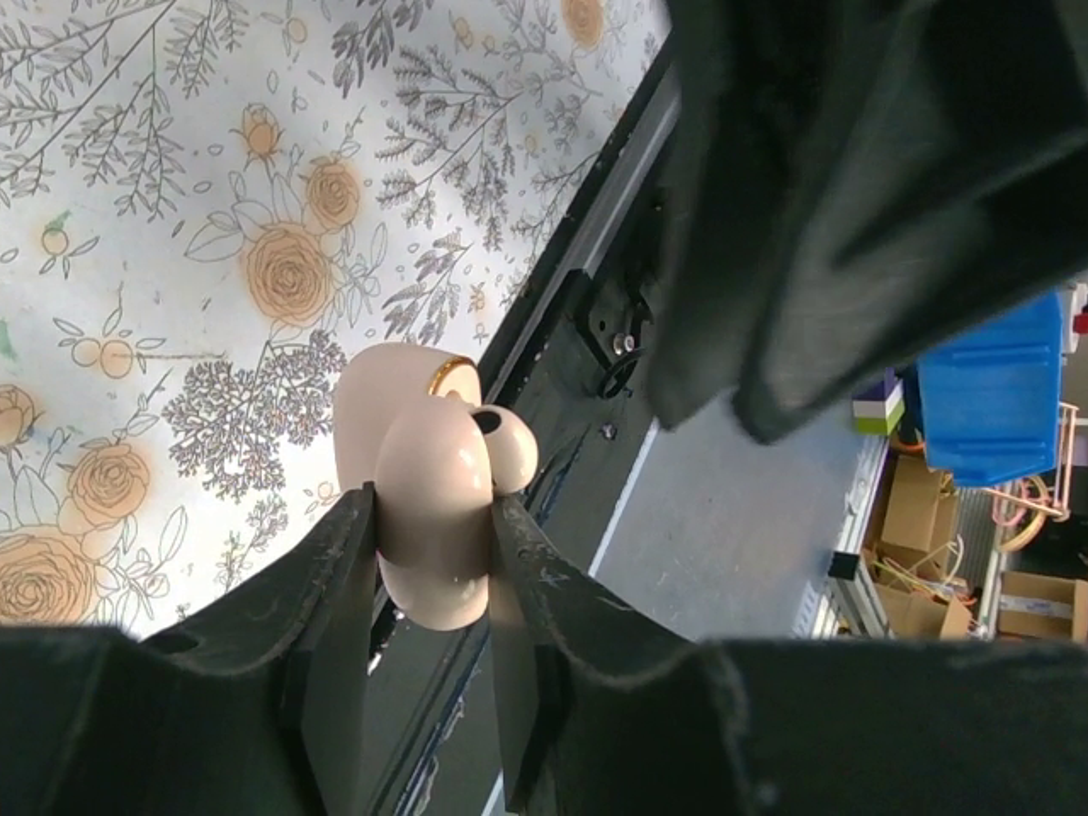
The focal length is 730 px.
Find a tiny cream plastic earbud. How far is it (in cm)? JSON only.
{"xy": [509, 437], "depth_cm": 13.7}
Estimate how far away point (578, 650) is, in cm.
7.3
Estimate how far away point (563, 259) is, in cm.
42.5
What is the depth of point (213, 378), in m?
0.275
